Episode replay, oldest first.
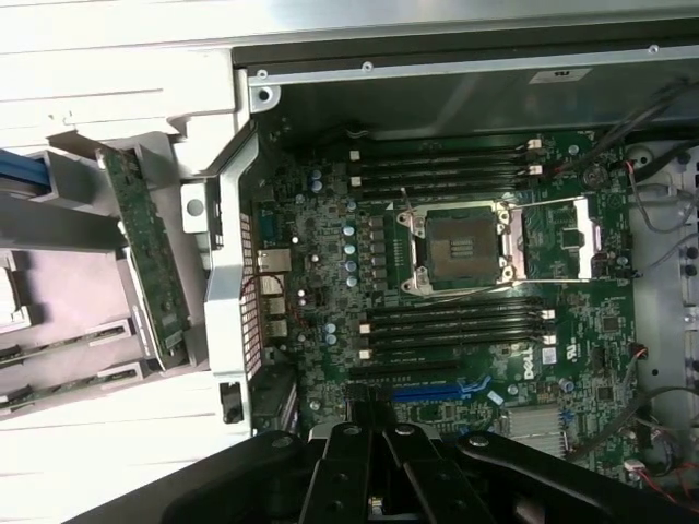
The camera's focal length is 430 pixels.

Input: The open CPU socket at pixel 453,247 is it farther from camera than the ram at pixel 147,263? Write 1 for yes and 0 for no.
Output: 1
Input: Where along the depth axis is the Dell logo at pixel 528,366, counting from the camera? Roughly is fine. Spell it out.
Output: thirty-six centimetres
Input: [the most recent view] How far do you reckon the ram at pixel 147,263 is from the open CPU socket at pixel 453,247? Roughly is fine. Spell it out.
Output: twenty-three centimetres
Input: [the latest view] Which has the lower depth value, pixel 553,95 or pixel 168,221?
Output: pixel 553,95
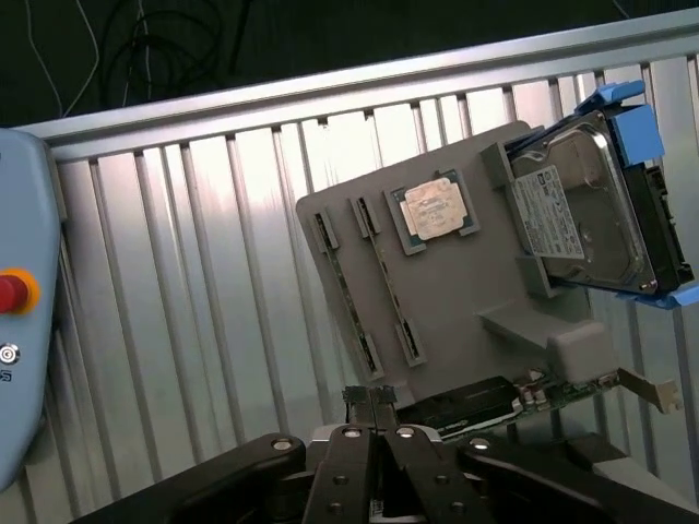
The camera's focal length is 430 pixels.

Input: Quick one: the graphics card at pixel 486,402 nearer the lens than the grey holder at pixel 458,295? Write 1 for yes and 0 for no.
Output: 1
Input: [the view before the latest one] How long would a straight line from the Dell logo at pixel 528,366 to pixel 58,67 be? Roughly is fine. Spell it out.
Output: forty-eight centimetres
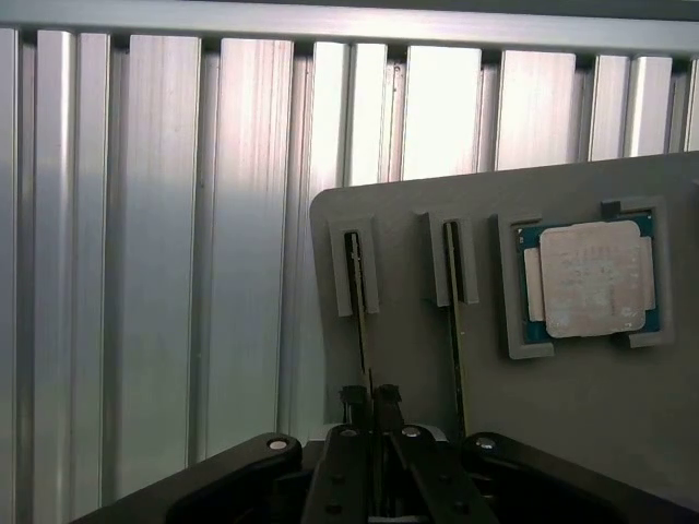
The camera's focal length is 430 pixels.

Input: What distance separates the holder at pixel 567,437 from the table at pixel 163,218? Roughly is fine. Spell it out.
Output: twenty centimetres
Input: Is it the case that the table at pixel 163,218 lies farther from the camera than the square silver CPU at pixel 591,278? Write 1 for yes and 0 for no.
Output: 1
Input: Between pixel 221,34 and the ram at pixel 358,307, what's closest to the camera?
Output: the ram at pixel 358,307
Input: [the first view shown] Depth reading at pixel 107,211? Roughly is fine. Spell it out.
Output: thirty-six centimetres
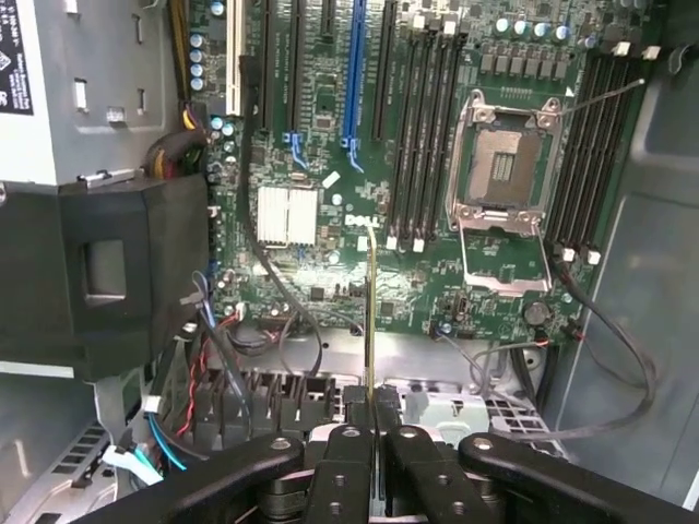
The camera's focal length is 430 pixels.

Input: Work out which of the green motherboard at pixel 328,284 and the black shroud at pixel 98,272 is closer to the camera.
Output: the black shroud
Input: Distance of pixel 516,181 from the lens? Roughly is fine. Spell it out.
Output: thirty-two centimetres
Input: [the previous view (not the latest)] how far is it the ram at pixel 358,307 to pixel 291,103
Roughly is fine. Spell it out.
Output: nine centimetres
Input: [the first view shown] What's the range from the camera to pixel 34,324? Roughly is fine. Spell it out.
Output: thirty-six centimetres
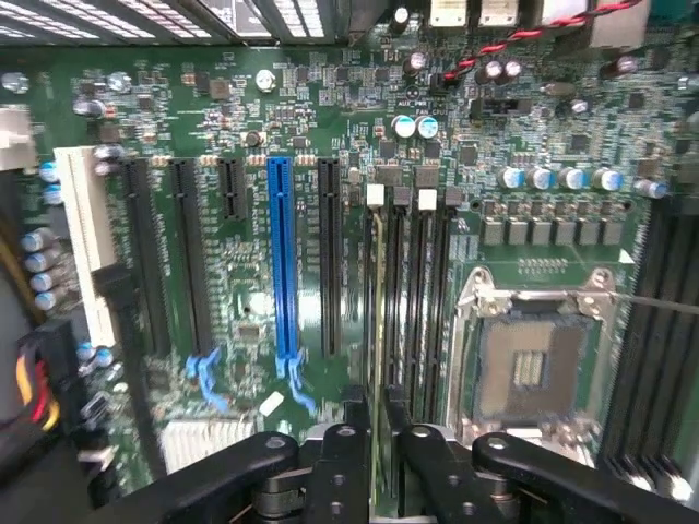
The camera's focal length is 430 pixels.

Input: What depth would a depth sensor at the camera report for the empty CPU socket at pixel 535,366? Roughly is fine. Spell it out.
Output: twenty-one centimetres
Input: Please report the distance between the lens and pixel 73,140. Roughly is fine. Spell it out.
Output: eighteen centimetres
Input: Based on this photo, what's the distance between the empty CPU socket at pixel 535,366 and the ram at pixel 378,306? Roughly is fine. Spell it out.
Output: eight centimetres
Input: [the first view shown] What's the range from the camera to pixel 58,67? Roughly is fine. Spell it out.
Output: thirty-seven centimetres
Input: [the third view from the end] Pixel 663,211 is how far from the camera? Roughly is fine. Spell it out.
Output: sixteen centimetres
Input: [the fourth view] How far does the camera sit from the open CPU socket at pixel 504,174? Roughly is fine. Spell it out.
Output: thirty-two centimetres
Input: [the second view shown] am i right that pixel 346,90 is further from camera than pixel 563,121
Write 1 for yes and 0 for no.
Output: 1
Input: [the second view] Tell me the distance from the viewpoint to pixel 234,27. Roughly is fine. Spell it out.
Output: one hundred sixteen centimetres
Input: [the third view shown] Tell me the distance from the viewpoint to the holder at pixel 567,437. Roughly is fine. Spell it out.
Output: eighteen centimetres
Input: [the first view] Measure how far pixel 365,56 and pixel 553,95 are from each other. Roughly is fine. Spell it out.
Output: fifteen centimetres
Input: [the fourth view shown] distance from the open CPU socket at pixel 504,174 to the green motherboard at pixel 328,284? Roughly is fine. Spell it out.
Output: sixteen centimetres
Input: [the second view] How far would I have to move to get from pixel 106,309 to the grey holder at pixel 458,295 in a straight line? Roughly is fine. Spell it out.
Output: thirty-one centimetres
